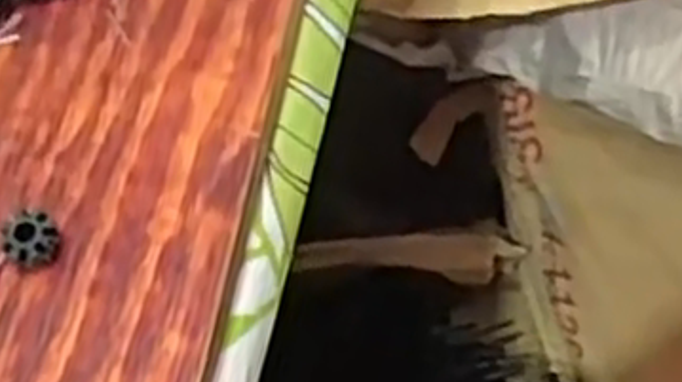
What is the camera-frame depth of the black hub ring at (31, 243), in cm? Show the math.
Opposite edges: (0, 241), (63, 241)
Physical span across the line of sight ≈ 2.2 cm
Apparent span = 63 - 0 = 63 px
Focal length ≈ 1240 px
Distance = focal length * physical span / apparent span = 1240 * 2.2 / 63 = 43.3 cm
